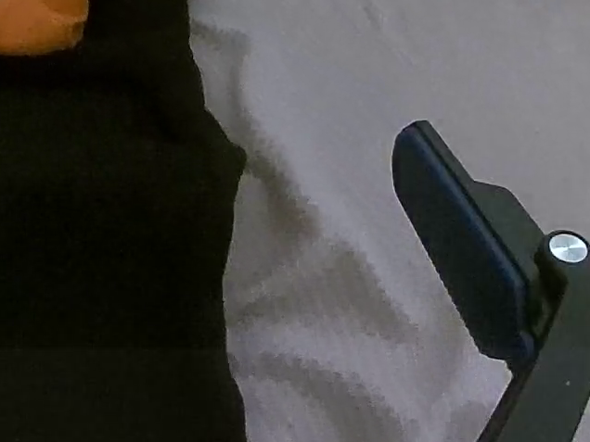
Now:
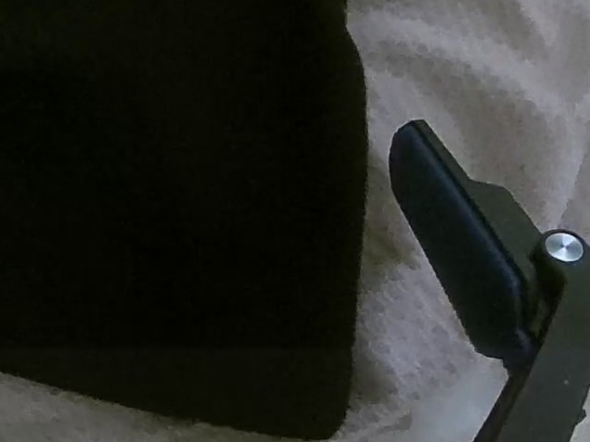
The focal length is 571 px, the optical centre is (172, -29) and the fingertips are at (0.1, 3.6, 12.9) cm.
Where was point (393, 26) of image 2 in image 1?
[273, 335]
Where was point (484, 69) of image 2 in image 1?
[355, 372]
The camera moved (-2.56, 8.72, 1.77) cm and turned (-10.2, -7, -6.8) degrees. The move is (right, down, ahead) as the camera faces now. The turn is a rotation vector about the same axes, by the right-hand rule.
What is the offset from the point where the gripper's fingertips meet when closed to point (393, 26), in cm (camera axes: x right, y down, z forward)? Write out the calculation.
In image 1: (273, 335)
Lens distortion: too large to triangulate
Depth by eye ≈ 16.6 cm
Right of the camera ≈ 6.8 cm
Down from the camera ≈ 1.7 cm
From the fingertips = (right, down, depth) - fingertips = (6.8, 1.7, 16.6) - (0.1, 3.6, 12.9) = (6.7, -1.9, 3.7) cm
Between the fingers? no
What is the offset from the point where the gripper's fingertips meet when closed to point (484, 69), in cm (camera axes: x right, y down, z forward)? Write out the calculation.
In image 1: (355, 372)
Lens distortion: too large to triangulate
Depth by eye ≈ 14.9 cm
Right of the camera ≈ 9.2 cm
Down from the camera ≈ 2.9 cm
From the fingertips = (right, down, depth) - fingertips = (9.2, 2.9, 14.9) - (0.1, 3.6, 12.9) = (9.1, -0.7, 2.0) cm
Between the fingers? no
